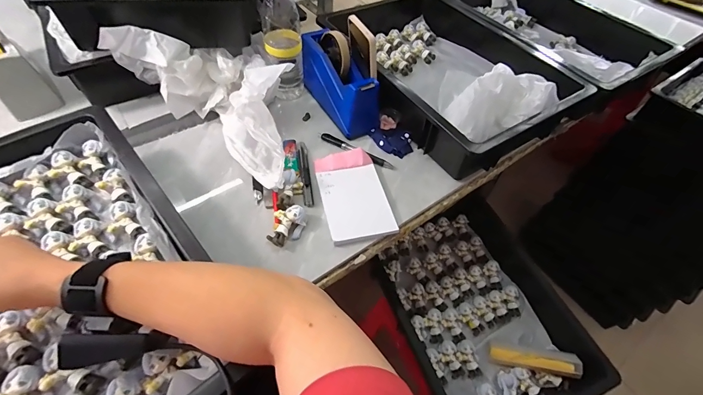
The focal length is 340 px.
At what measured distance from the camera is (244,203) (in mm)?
490

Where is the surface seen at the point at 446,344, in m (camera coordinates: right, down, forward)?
(0.177, 0.273, 0.624)

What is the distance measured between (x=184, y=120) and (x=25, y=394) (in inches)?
16.74

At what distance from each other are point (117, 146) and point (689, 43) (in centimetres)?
131.8

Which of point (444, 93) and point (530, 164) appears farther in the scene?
point (530, 164)

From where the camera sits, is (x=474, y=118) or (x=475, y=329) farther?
(x=475, y=329)

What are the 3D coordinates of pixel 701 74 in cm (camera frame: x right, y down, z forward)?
(85.8, -30.1, 82.5)

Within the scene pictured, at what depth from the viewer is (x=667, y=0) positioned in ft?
3.208

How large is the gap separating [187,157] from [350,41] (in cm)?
32.7

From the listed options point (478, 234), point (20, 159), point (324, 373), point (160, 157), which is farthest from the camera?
point (478, 234)

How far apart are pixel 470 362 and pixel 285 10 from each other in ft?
2.215

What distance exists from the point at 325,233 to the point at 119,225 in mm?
256

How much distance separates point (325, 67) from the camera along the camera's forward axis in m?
0.577

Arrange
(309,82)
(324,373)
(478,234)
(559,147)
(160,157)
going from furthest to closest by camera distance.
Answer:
1. (559,147)
2. (478,234)
3. (309,82)
4. (160,157)
5. (324,373)

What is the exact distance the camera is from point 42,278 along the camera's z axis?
0.905 ft

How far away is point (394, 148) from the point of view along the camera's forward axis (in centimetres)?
56.7

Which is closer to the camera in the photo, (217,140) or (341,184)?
(341,184)

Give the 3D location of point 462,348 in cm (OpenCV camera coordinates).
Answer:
(20.4, 27.8, 61.9)

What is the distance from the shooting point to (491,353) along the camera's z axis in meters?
0.602

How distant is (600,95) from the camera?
1.845 feet

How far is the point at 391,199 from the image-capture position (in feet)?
1.697

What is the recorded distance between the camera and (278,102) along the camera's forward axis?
632 mm

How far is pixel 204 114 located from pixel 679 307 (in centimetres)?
174.0
